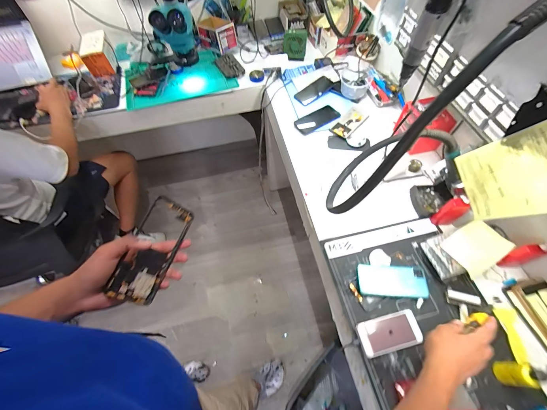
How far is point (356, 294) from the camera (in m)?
0.620
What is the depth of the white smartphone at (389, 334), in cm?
57.1
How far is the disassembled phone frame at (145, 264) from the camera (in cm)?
41.9
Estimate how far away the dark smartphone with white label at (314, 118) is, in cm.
94.6
